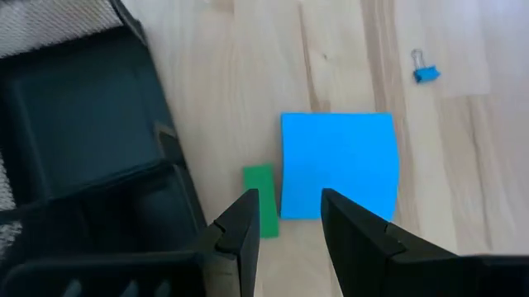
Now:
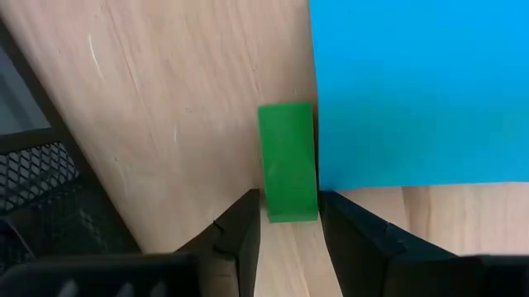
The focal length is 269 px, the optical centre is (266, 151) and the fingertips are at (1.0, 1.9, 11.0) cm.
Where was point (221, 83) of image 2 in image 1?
[229, 148]
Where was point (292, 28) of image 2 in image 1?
[271, 127]
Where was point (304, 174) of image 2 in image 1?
[269, 209]
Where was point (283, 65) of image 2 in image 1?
[263, 145]
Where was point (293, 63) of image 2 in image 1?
[270, 145]
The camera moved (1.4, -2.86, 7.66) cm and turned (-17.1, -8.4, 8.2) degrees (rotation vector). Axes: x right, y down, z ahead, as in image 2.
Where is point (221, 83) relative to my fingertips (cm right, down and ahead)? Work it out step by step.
Match in image 1: (229, 148)
Lens distortion: small
With the camera's turn undone = (229, 148) rotated by (17.1, 8.4, -8.2) degrees = (262, 68)
Shift in x = 262 - 221 = 41 px
Pixels from centre = 262 - 266 = -4 px
Depth = (focal length * move right - pixels from centre * move ahead) / shift = (269 * 1.4 - (-4) * 7.66) / 41 = (376.6 - (-30.64)) / 41 = 407.24 / 41 = 9.9 cm
Right of the camera = (x - centre x) * depth / focal length = (221 - 266) * 9.9 / 269 = -1.7 cm
Down from the camera = (y - centre y) * depth / focal length = (83 - 151) * 9.9 / 269 = -2.5 cm
Offset = (right, down, depth) - fingertips = (-1.7, -2.5, 9.9) - (1.0, 1.9, 11.0) = (-2.7, -4.4, -1.1) cm
Is that point where the fingertips would close? no
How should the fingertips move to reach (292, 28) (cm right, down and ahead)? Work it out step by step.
Match in image 1: (271, 127)
Lens distortion: small, but there's too little parallax to triangulate reliably
Estimated depth ≈ 9.2 cm
Right of the camera = (x - centre x) * depth / focal length = (292 - 266) * 9.2 / 269 = 0.9 cm
Down from the camera = (y - centre y) * depth / focal length = (28 - 151) * 9.2 / 269 = -4.2 cm
Offset = (right, down, depth) - fingertips = (0.9, -4.2, 9.2) - (1.0, 1.9, 11.0) = (-0.1, -6.1, -1.8) cm
Is that point where the fingertips would close? no
